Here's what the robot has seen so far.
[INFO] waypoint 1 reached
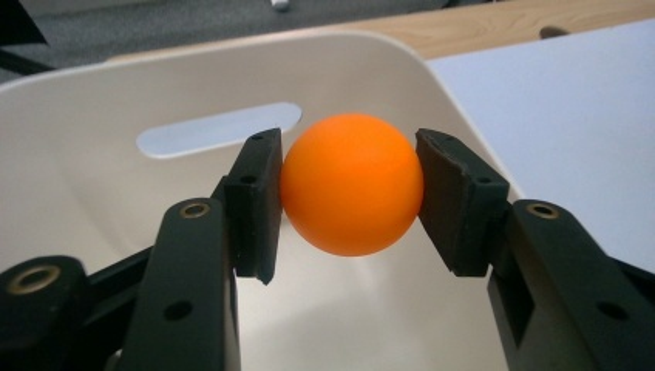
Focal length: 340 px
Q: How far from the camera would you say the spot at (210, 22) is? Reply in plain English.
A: Roughly 1362 millimeters from the viewpoint.
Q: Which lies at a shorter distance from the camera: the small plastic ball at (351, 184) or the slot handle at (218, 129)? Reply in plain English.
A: The small plastic ball is the nearer one.
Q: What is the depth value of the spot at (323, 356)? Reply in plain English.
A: Around 219 millimeters.
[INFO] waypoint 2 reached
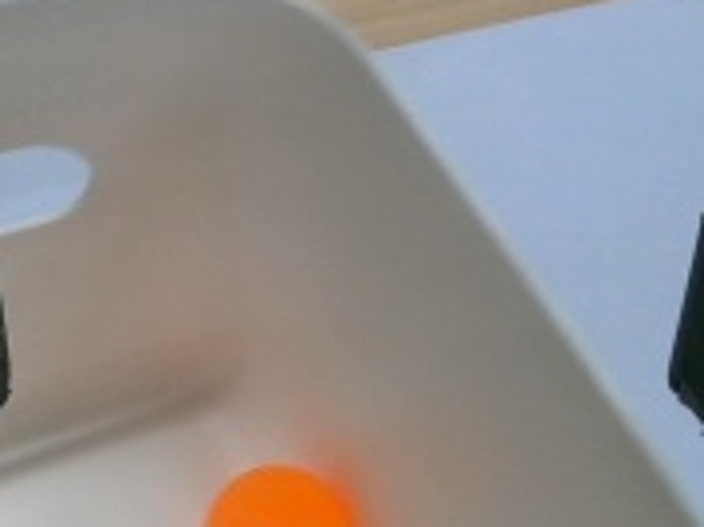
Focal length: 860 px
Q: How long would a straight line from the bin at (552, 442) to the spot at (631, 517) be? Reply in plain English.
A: My estimate is 18 millimeters.
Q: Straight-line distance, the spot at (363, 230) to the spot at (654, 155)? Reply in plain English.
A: They're about 240 millimeters apart.
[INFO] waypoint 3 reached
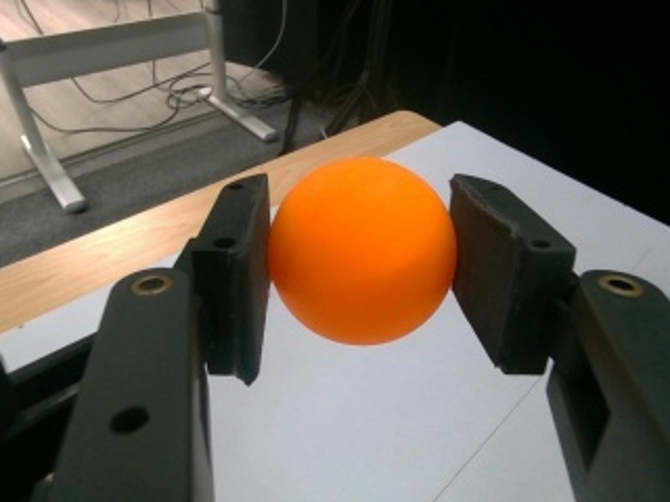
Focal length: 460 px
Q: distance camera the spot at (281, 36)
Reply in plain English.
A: Maybe 1886 millimeters.
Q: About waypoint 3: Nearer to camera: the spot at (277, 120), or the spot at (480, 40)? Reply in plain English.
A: It's the spot at (480, 40).
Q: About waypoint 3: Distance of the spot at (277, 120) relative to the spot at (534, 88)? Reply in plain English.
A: roughly 1154 millimeters
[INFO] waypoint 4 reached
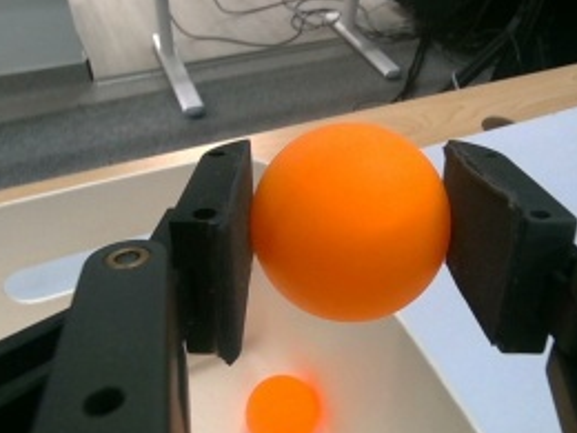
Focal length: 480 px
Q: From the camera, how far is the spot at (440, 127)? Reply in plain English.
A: The depth is 544 millimeters.
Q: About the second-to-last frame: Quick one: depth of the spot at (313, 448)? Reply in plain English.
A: I'd estimate 306 millimeters.
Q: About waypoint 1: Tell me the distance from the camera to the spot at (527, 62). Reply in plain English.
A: Roughly 378 millimeters from the viewpoint.
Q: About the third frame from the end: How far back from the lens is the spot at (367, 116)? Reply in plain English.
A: It's about 159 millimeters away.
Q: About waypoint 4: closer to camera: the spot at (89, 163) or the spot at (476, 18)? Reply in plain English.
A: The spot at (89, 163) sits closer.
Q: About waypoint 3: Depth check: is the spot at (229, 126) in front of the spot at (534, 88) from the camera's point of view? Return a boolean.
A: False
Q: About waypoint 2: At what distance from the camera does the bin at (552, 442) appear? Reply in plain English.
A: Close to 140 millimeters.
